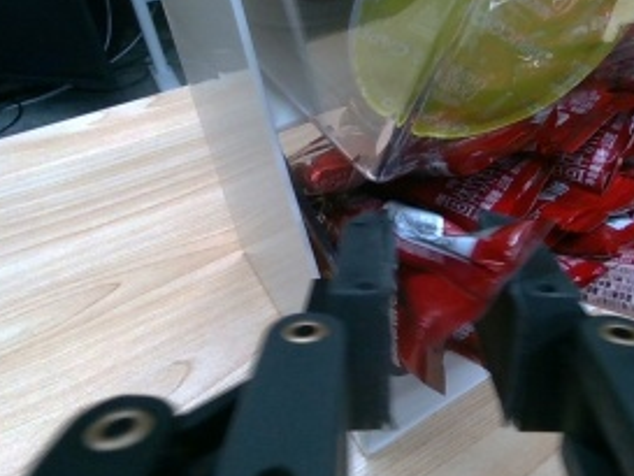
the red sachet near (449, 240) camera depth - 9.1 centimetres
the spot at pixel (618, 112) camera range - 10.9 centimetres
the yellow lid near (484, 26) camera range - 7.6 centimetres
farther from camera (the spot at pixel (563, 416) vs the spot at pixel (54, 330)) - The spot at pixel (54, 330)
